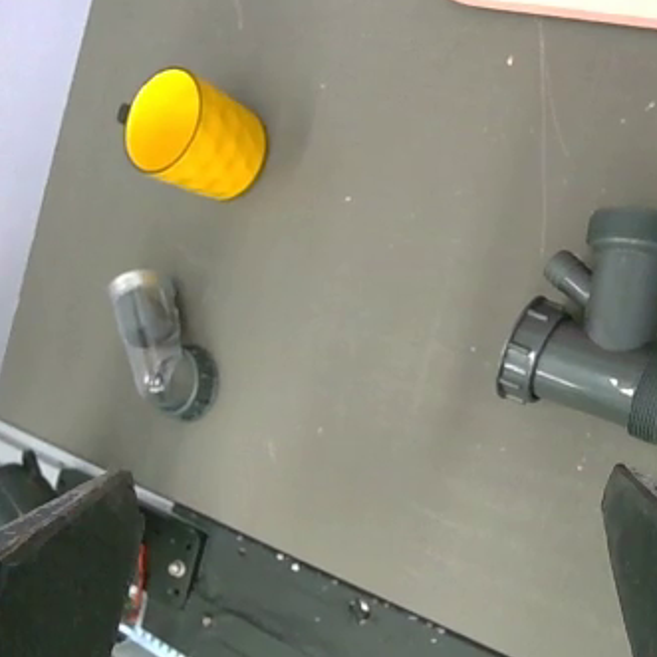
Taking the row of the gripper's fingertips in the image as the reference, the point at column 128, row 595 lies below it.
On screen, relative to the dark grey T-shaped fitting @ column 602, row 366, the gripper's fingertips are lower.
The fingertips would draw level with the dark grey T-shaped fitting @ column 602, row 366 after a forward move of 0.213 metres.
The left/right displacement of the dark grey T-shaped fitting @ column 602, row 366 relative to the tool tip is 0.125 metres to the right.
